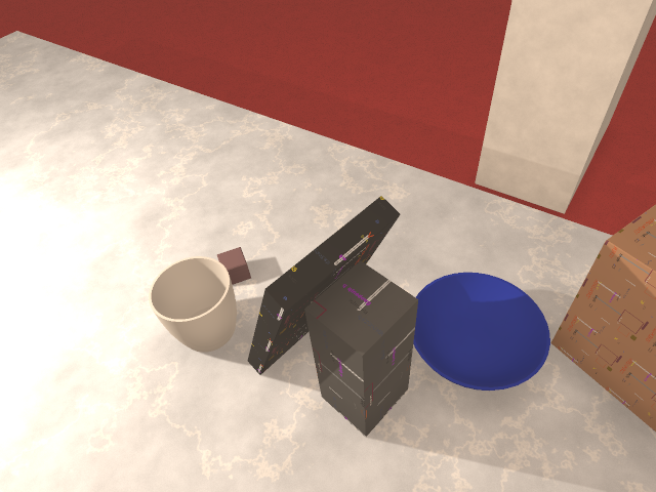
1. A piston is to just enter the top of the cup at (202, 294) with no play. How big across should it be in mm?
80
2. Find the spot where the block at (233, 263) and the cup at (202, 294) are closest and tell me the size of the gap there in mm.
23
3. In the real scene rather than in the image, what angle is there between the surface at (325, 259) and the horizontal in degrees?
22
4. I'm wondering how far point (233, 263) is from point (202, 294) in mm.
52
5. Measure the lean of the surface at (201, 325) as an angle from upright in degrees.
2
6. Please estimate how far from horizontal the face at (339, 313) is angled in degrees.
0
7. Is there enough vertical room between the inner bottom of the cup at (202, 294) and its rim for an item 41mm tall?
yes
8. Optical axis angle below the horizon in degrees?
48
